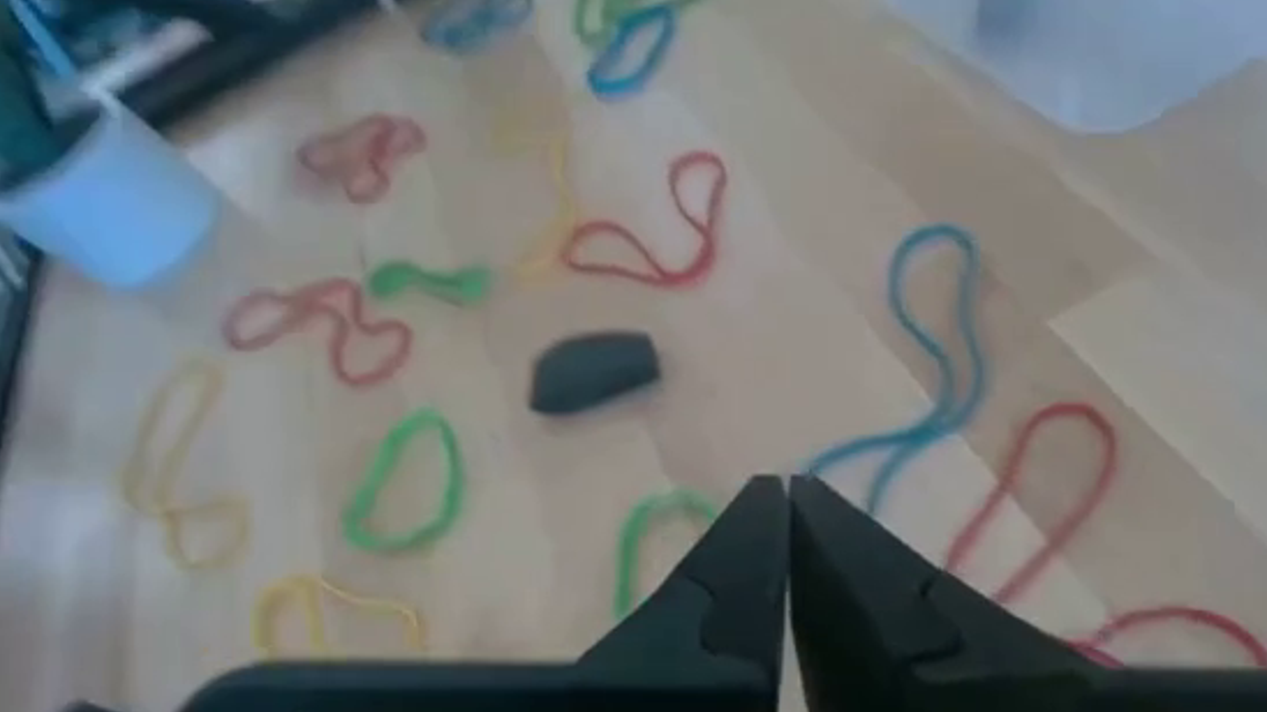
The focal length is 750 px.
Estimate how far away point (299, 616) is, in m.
0.293
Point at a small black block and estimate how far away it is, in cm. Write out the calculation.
Location: (595, 366)
Endpoints: (532, 389), (653, 349)
Span in the image = √((653 − 532)² + (389 − 349)²) = 127 px
Actual span ≈ 5.0 cm
Distance = focal length × actual span / span in the image = 750 × 5.0 / 127 = 29.5 cm
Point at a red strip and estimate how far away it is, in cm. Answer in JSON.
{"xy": [662, 278], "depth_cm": 32.8}
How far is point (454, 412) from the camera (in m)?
0.324
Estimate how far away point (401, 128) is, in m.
0.468
